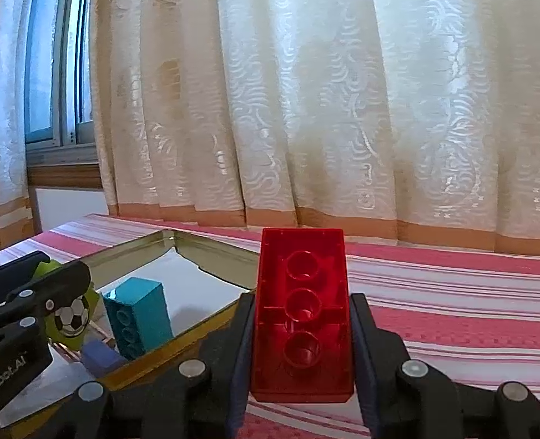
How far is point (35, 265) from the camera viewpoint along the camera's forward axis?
0.166 m

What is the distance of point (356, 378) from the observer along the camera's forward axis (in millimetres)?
89

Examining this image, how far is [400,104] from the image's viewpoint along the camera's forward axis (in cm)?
42.8

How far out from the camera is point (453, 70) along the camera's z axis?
37.1 cm

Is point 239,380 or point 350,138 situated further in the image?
point 350,138

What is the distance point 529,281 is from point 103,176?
30.51 inches

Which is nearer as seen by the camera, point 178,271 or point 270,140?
point 178,271

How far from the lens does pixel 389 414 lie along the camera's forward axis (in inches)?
2.51

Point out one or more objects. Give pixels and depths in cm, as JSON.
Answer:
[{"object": "small purple block", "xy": [101, 358], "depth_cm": 19.3}, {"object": "red brick", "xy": [303, 321], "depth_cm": 10.2}, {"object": "teal brick", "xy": [140, 316], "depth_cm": 22.7}]

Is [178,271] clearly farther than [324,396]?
Yes

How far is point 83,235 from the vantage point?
22.14 inches

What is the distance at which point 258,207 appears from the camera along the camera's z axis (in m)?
0.547

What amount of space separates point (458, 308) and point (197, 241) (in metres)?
0.308

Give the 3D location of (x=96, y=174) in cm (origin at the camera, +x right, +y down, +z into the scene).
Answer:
(-43.0, -10.9, 75.9)

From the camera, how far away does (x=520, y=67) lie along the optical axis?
338mm

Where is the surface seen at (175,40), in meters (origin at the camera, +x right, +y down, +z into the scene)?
(-0.168, -0.303, 0.513)

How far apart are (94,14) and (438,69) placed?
65.3 cm

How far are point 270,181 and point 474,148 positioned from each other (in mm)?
304
